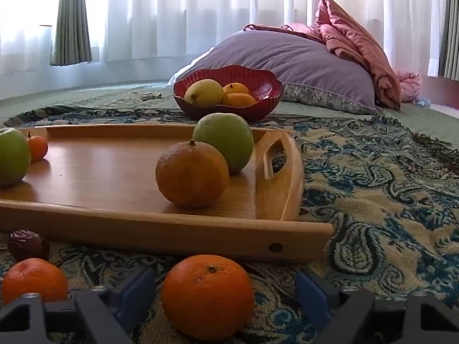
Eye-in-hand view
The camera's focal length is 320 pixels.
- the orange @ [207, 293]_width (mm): 39
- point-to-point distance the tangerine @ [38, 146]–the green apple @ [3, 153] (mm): 88
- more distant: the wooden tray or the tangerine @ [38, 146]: tangerine
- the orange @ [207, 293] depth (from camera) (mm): 119
